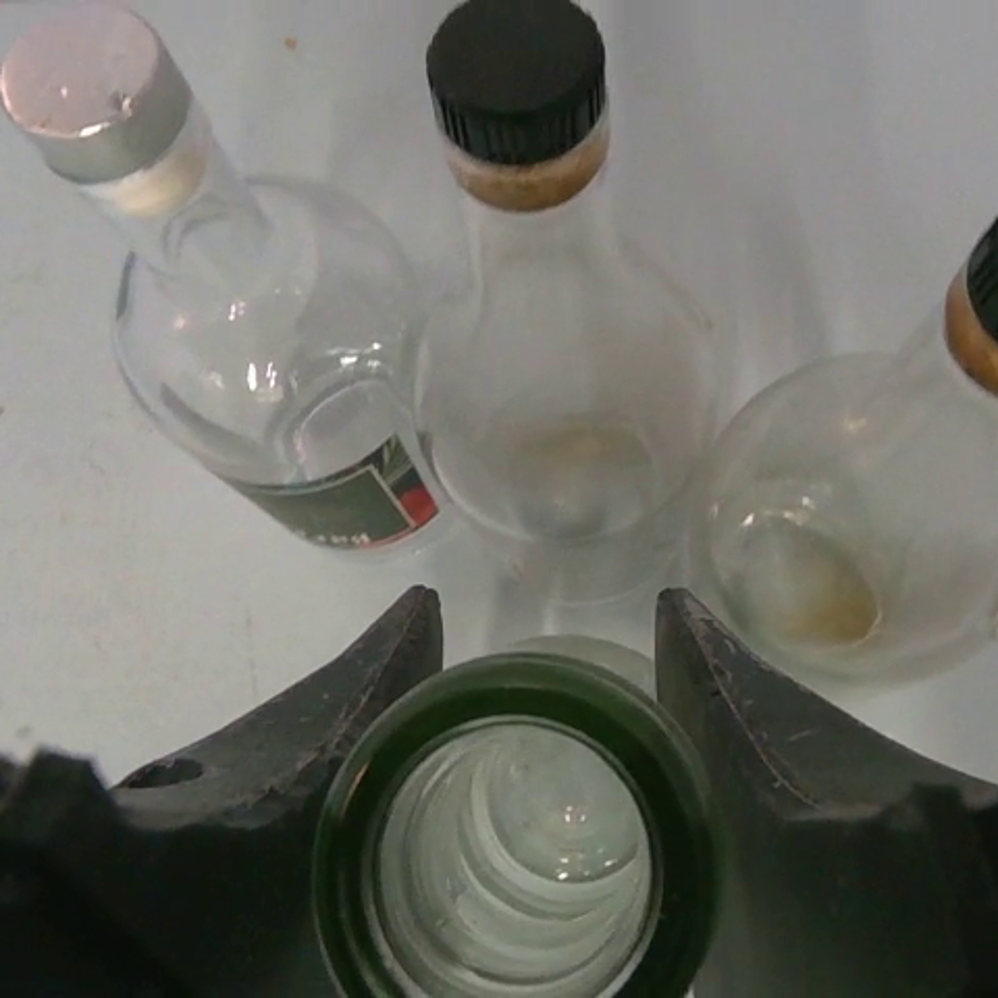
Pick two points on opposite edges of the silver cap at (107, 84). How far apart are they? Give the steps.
Actual size ≈ 3.1 cm
Edge pixels: (30, 136), (163, 48)
Size in pixels = √((163 − 30)² + (136 − 48)²) = 159 px
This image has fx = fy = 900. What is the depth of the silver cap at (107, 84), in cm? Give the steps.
Depth = focal length × actual size / size in pixels = 900 × 3.1 / 159 = 17.5 cm
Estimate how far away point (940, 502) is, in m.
0.19
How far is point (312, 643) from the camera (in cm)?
37.2
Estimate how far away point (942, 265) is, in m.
0.40
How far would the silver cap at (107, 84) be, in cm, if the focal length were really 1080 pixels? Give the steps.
Depth = focal length × actual size / size in pixels = 1080 × 3.1 / 159 = 21.1 cm
